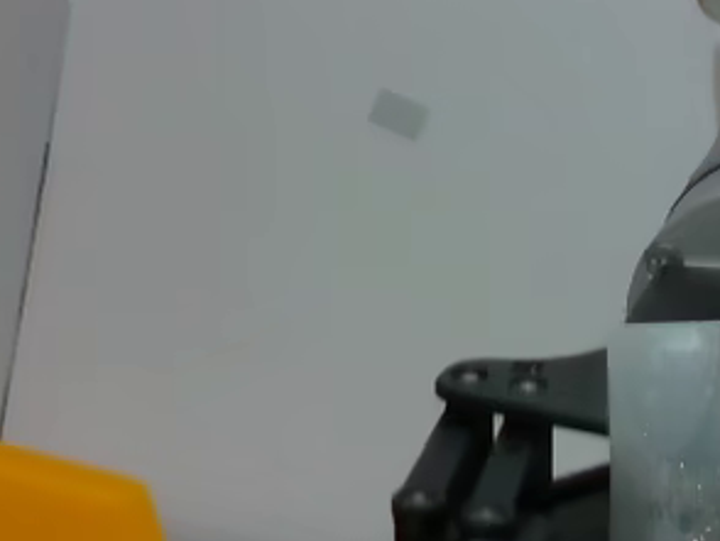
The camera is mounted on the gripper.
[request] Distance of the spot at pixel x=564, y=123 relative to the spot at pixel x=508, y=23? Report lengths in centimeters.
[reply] About 6.3 cm, straight-line.
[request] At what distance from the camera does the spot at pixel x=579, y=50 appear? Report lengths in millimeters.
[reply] Depth: 815 mm.
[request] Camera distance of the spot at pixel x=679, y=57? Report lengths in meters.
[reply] Maybe 0.807 m.
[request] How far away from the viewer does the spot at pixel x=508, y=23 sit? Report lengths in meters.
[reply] Maybe 0.819 m.
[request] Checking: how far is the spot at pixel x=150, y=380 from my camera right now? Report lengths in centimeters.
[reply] Its depth is about 86.6 cm.
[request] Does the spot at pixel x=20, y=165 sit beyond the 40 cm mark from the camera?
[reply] Yes.
